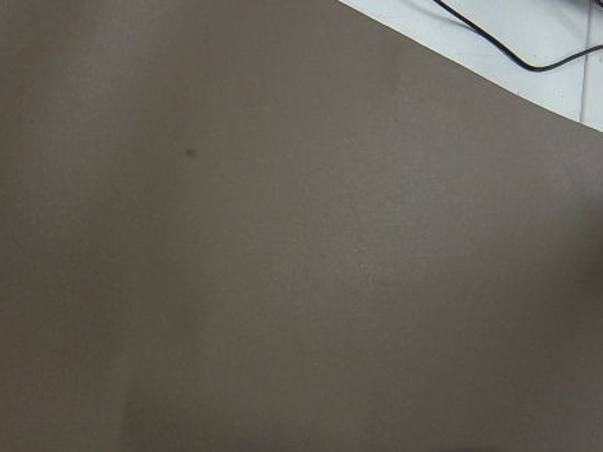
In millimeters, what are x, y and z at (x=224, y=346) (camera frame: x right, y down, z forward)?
(-29, 46, 244)

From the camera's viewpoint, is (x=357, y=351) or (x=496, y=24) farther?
(x=496, y=24)

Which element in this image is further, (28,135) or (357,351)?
(357,351)

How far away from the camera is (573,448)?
0.292m

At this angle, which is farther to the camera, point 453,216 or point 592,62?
point 592,62

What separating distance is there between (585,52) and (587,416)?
37.0 centimetres

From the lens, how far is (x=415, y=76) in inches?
12.95

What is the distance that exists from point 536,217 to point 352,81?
115 mm

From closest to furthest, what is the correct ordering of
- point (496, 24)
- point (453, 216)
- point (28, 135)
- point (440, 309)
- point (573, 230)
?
point (28, 135) < point (440, 309) < point (453, 216) < point (573, 230) < point (496, 24)

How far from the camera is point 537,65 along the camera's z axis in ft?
1.756

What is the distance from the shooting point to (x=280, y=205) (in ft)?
0.897

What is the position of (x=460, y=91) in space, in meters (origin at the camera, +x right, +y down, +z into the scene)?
(0.083, -0.070, 0.337)

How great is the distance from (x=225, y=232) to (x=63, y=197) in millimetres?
65

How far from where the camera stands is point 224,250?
0.841 ft

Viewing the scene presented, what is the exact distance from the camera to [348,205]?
28.7cm

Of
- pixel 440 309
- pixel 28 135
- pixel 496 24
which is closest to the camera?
pixel 28 135

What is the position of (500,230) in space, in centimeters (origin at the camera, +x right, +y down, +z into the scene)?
(9.6, 0.2, 31.7)

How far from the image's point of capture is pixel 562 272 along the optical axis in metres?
0.324

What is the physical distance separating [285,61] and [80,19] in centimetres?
9.4

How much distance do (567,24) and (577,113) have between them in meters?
0.090

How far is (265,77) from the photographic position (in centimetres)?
29.2

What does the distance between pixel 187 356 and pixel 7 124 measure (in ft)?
0.369

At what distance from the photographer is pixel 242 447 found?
235 millimetres
